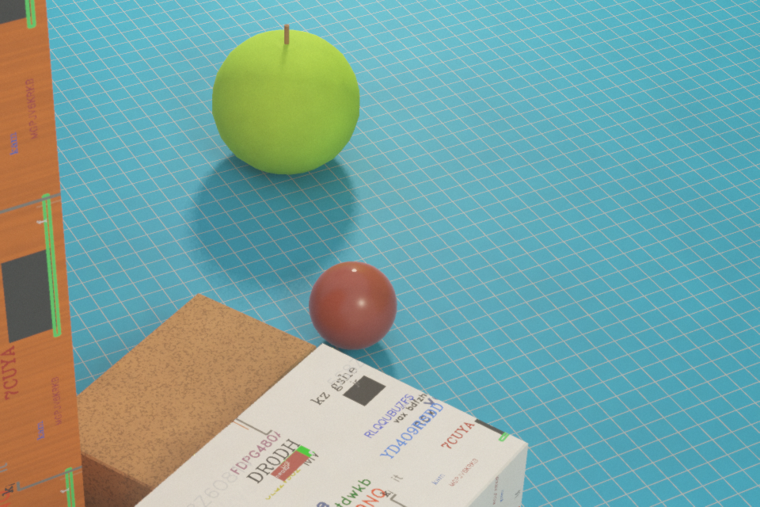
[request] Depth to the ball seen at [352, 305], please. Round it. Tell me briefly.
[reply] Maybe 84 cm.
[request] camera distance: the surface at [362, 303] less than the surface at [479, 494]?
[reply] no
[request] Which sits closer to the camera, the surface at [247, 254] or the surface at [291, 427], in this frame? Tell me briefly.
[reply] The surface at [291, 427] is in front.
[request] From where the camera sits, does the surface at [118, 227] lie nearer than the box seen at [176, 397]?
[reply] no
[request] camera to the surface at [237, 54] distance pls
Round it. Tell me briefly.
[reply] Approximately 95 cm.
